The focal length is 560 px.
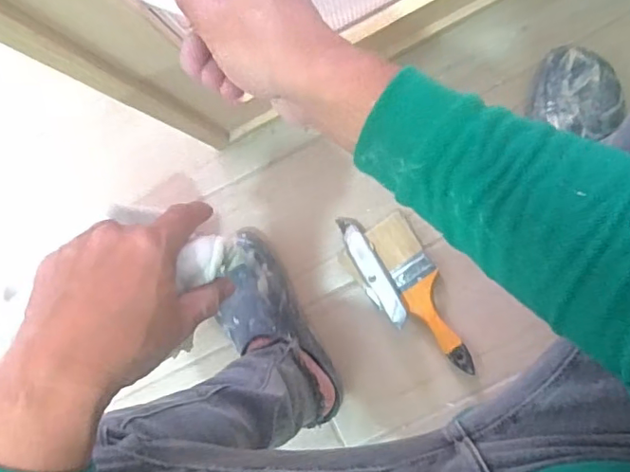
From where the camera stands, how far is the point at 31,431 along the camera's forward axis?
0.881 feet

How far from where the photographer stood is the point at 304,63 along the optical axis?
1.022 feet

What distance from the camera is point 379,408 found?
77.8 cm

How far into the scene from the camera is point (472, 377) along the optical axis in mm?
751

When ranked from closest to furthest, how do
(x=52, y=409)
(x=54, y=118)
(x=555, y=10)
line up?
(x=52, y=409)
(x=555, y=10)
(x=54, y=118)

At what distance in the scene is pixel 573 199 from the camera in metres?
0.26

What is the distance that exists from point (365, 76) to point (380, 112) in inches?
0.87

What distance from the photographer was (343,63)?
30.5 cm

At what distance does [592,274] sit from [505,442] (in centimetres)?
17.7

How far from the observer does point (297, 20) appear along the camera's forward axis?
31.0 centimetres

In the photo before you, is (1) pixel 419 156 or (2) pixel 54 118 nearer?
(1) pixel 419 156

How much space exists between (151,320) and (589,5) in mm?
708

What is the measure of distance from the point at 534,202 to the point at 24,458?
273mm

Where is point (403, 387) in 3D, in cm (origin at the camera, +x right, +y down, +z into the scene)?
(12.3, 21.0, 77.3)

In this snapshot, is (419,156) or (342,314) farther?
(342,314)

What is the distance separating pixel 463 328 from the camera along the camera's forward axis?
2.464ft

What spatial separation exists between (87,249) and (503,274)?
0.24 meters

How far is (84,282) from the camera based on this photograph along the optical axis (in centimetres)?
30.8

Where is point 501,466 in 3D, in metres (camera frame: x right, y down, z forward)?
(0.118, 0.146, 0.353)

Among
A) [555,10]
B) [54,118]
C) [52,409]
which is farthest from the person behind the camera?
[54,118]

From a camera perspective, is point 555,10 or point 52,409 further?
point 555,10

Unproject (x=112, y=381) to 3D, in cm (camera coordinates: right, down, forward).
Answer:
(-10.7, 7.7, 29.4)

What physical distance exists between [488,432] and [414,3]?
49.3 cm
